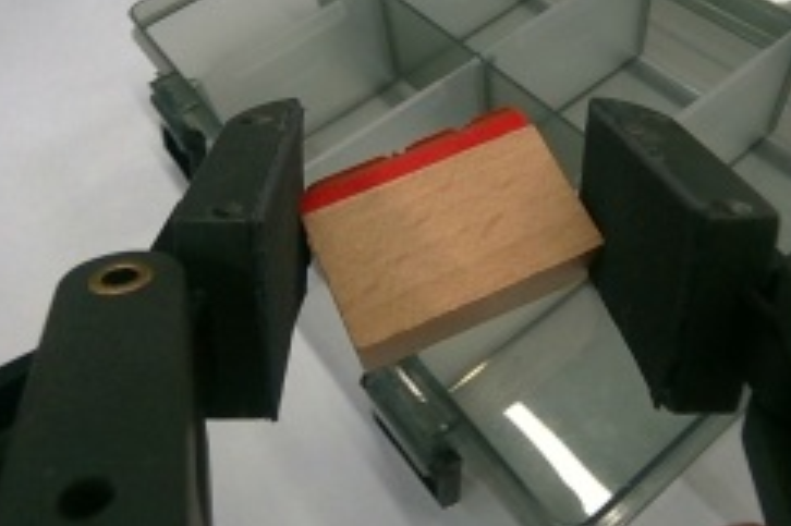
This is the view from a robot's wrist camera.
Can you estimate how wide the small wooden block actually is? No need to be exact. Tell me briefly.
Around 33 millimetres, I'd say.
